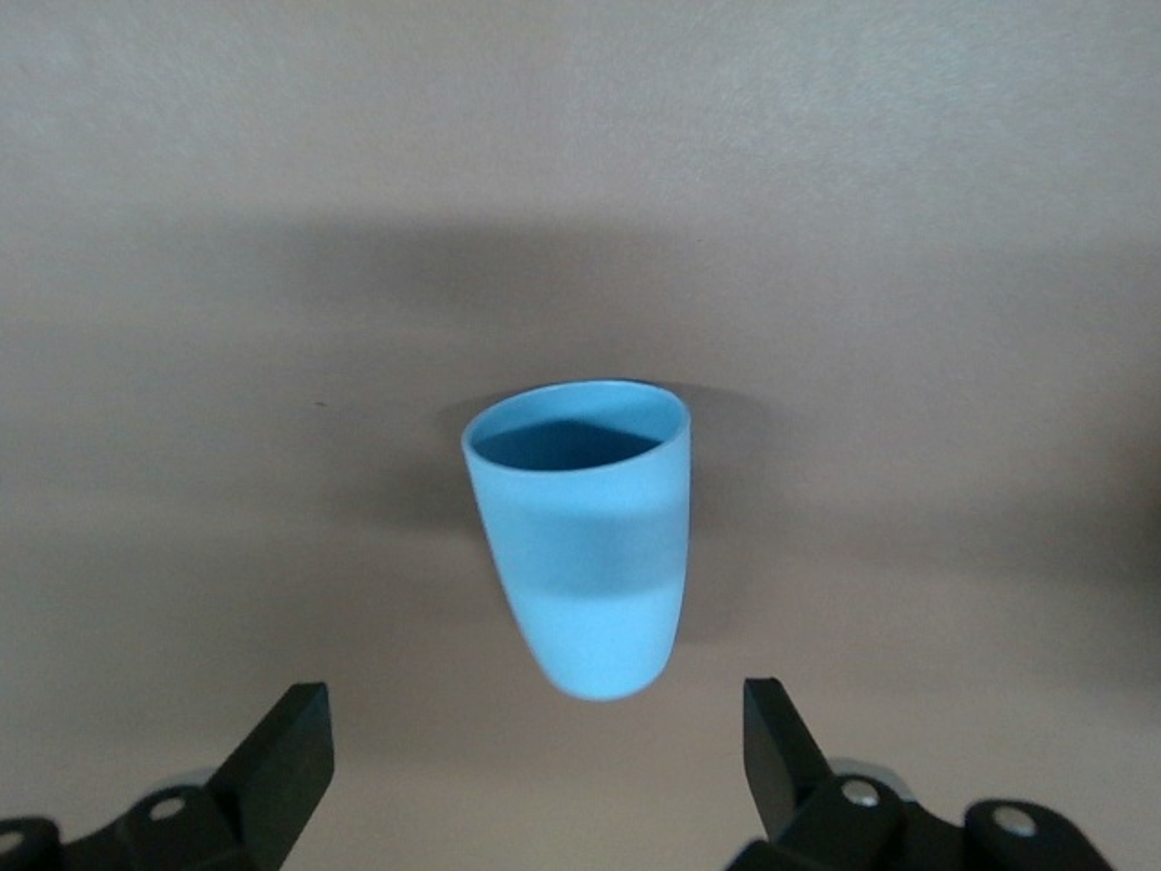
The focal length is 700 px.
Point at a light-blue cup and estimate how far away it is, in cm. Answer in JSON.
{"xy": [570, 581], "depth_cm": 24.1}
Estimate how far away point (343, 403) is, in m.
0.296
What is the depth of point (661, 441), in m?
0.276
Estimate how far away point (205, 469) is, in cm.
31.6
